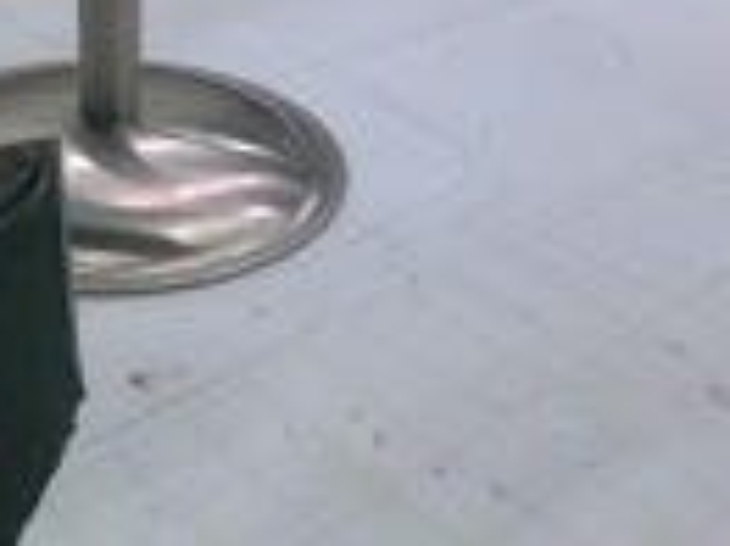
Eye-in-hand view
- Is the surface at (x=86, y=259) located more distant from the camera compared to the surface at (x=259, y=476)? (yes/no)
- yes
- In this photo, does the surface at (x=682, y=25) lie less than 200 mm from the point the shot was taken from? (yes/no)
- no
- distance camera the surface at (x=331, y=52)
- approximately 475 mm
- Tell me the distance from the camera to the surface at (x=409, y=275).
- approximately 346 mm
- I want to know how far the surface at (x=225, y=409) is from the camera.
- approximately 290 mm
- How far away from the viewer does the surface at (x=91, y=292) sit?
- approximately 323 mm
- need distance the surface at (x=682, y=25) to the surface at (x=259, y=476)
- approximately 358 mm
